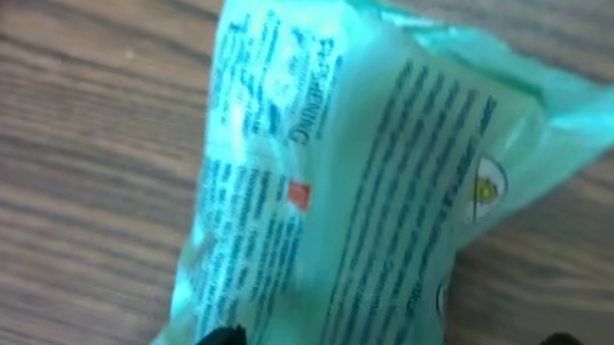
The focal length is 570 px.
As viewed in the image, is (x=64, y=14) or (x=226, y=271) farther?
(x=64, y=14)

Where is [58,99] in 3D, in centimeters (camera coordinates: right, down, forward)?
(-5.8, -1.7, 14.4)

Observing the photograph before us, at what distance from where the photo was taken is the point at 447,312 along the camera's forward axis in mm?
131

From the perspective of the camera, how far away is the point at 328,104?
110mm

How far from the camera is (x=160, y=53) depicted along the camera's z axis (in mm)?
138

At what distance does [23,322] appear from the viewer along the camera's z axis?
5.94 inches

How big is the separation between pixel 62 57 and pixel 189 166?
0.129ft

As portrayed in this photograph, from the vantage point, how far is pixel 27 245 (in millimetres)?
149

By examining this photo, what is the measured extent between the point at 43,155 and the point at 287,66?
7.0cm

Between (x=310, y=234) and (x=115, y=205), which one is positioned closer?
(x=310, y=234)

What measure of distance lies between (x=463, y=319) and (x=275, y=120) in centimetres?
6.4

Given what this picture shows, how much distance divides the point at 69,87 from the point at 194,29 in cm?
3.3

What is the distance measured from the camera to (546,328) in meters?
0.13

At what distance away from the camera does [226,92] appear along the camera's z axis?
11.7 centimetres

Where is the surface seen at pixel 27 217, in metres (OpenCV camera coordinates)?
(-0.066, 0.011, 0.148)

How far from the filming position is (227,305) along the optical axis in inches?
4.69

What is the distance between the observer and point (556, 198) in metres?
0.12

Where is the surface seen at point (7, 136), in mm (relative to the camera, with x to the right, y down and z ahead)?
(-70, -9, 147)

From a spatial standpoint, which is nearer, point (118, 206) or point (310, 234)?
point (310, 234)

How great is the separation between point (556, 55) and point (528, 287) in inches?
2.12

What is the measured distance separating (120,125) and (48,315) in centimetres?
5.0
